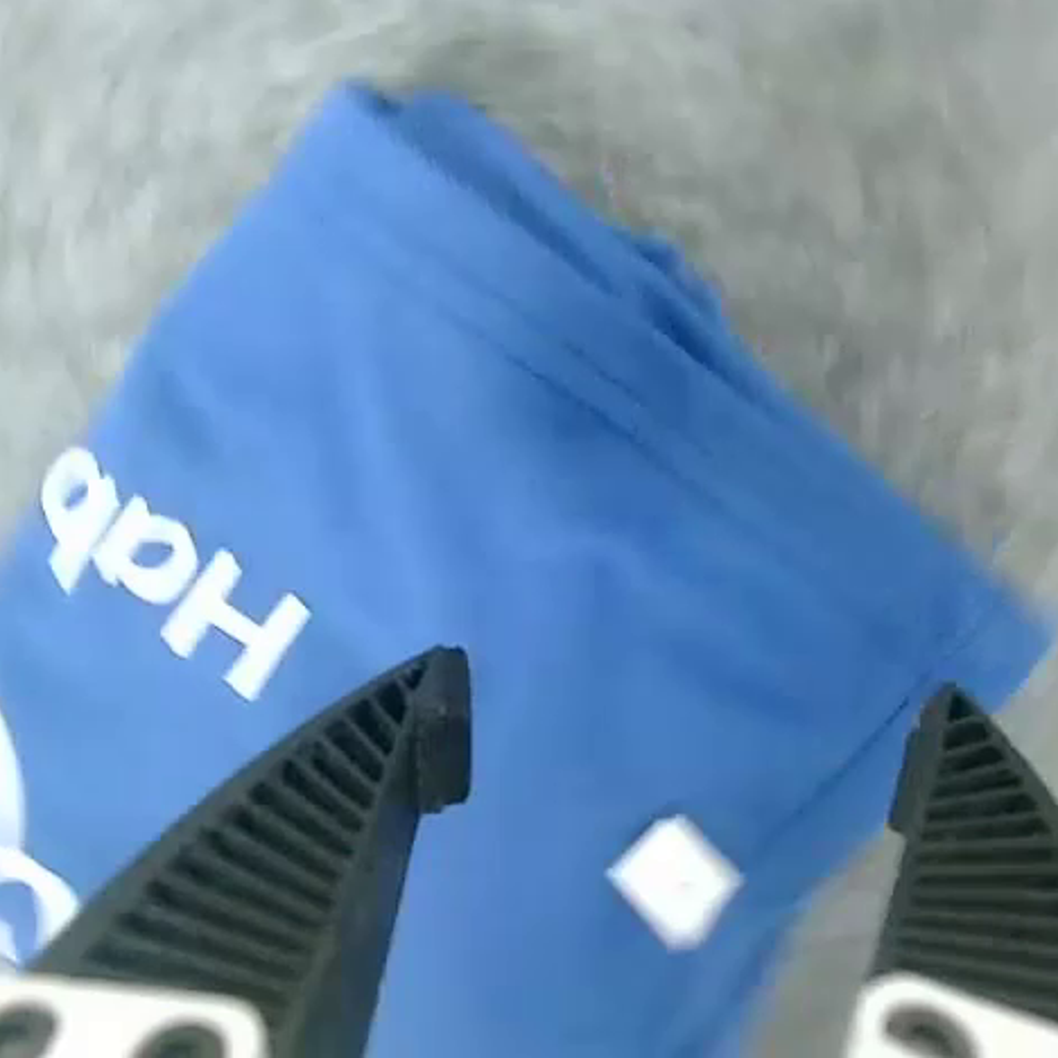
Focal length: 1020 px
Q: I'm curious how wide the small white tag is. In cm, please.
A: I'd put it at 2.0 cm.
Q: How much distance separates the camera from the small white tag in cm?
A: Maybe 18.4 cm.
